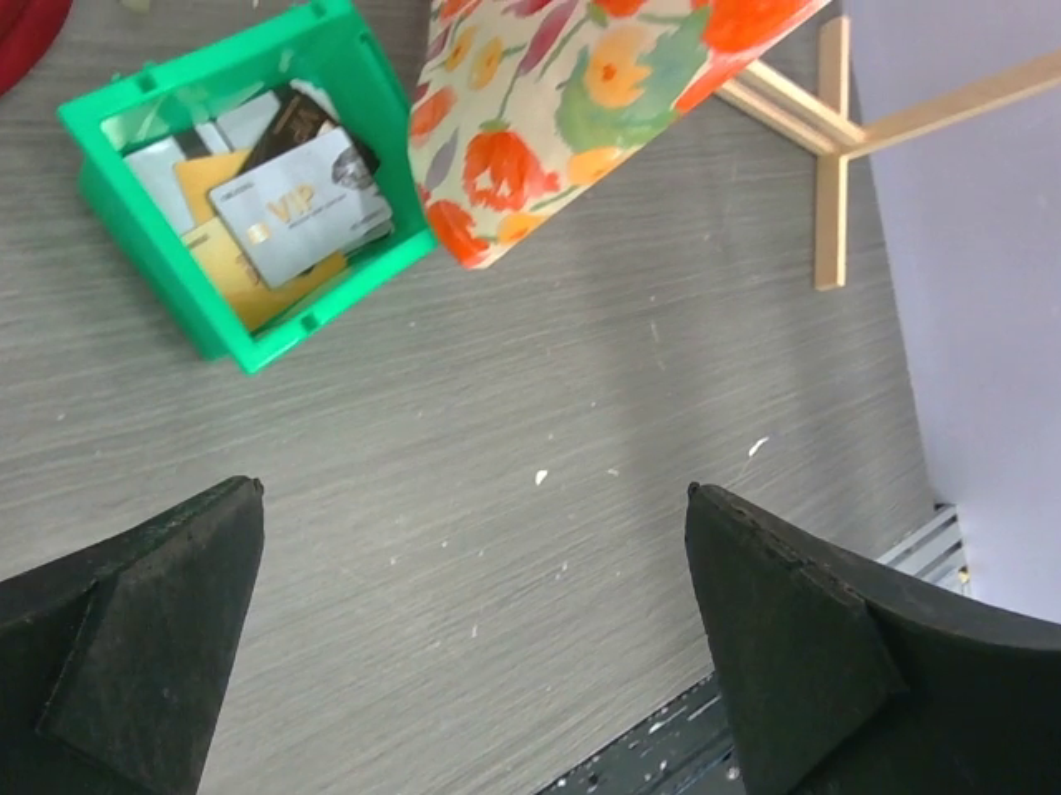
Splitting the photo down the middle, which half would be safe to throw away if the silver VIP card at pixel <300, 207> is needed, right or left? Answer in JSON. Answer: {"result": "right"}
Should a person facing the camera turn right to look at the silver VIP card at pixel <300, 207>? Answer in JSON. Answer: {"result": "yes"}
